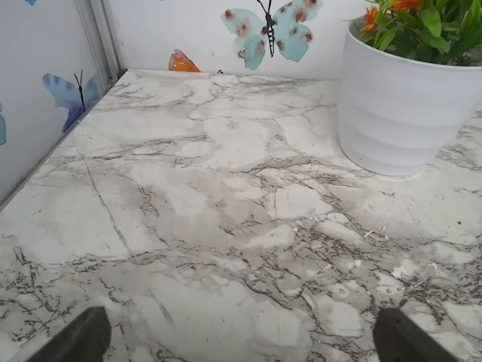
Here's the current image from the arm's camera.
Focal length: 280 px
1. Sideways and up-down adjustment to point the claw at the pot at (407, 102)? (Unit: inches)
Move 5.2 in right and 1.1 in up.
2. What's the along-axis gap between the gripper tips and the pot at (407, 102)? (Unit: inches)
I'd say 6.0 in.
